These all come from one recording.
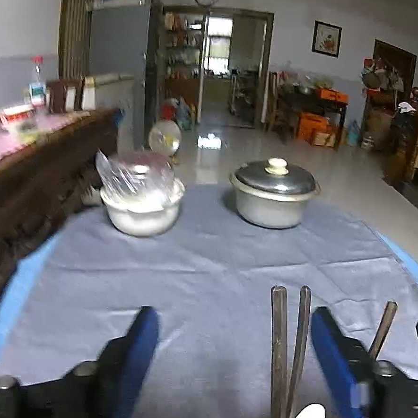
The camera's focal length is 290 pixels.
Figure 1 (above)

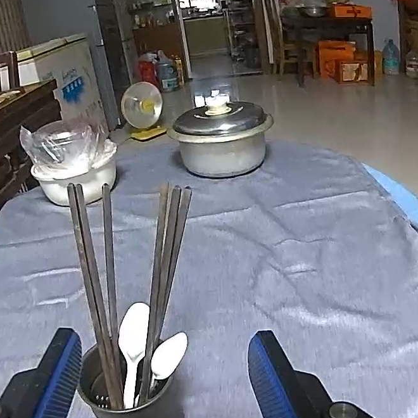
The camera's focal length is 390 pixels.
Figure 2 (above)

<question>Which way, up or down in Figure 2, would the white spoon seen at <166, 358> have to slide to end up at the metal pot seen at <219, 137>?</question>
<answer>up</answer>
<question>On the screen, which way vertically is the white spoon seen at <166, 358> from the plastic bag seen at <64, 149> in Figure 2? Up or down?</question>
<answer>down</answer>
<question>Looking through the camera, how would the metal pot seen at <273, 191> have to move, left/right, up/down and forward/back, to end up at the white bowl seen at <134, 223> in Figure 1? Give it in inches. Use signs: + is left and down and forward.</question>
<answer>+11.4, +2.8, -2.2</answer>
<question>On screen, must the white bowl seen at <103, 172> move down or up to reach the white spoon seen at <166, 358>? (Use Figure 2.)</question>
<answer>down</answer>
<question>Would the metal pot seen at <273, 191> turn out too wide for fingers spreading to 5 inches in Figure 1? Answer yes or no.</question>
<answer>yes</answer>
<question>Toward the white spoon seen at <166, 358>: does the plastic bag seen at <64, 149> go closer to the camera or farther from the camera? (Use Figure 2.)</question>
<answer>closer</answer>
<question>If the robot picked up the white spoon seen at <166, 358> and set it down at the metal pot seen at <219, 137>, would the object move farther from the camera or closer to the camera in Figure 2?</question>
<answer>farther</answer>
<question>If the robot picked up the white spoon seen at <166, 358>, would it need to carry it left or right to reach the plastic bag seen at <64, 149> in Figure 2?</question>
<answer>left</answer>
